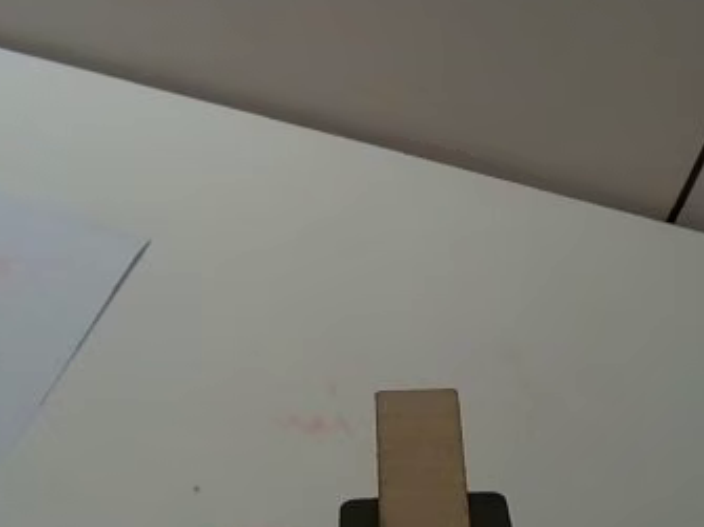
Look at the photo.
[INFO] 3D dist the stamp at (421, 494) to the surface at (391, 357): 14.8 cm
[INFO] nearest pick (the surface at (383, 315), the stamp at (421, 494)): the stamp at (421, 494)
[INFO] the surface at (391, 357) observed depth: 30.7 cm
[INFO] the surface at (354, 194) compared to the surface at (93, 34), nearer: the surface at (354, 194)
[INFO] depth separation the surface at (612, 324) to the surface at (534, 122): 9.5 cm
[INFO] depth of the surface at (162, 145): 35.7 cm
